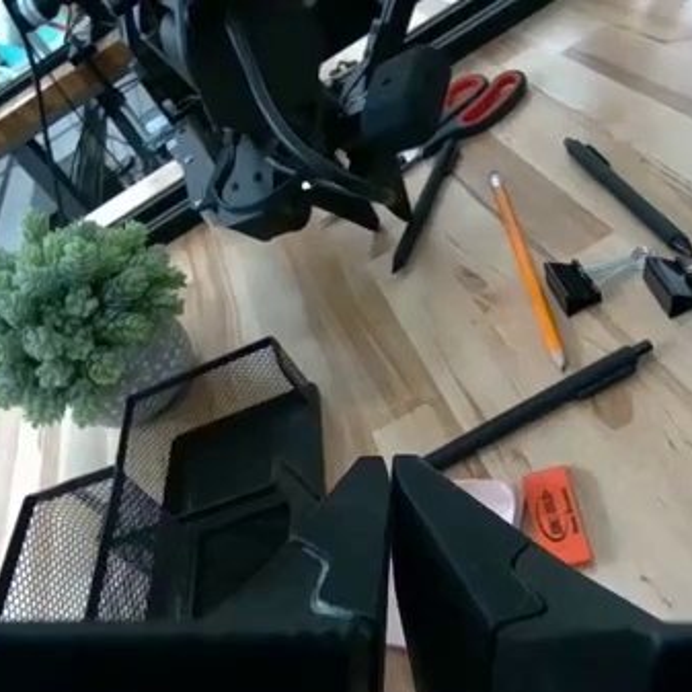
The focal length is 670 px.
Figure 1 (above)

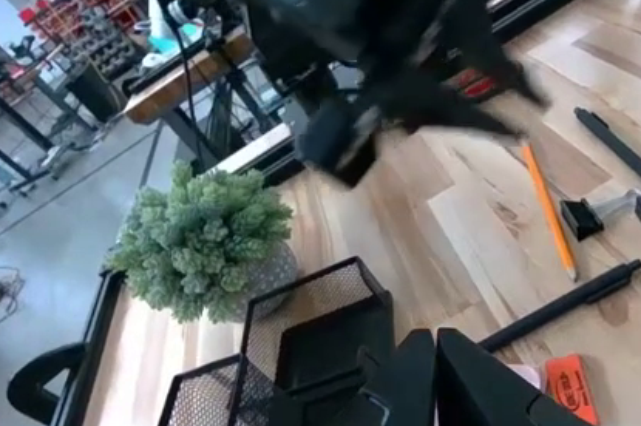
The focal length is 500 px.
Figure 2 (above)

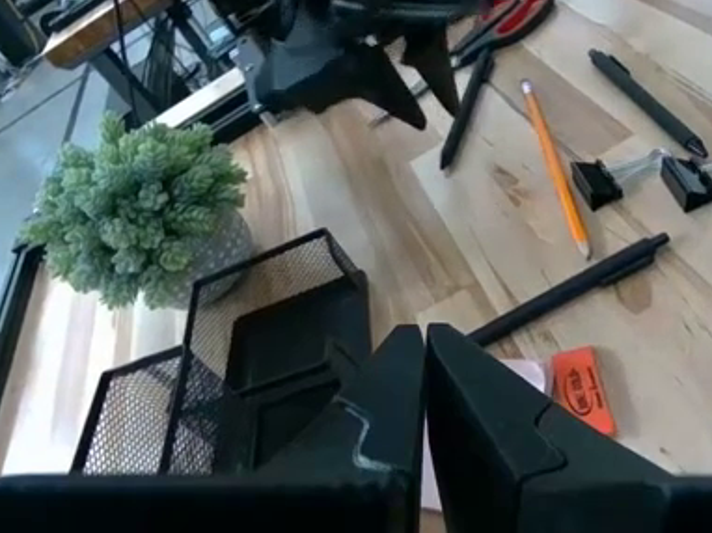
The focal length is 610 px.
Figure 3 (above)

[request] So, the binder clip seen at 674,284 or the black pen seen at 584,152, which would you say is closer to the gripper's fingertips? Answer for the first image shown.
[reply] binder clip
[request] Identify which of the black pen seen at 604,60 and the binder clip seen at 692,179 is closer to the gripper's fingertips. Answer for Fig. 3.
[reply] binder clip
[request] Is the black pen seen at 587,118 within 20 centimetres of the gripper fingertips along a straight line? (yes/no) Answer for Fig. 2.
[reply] No.
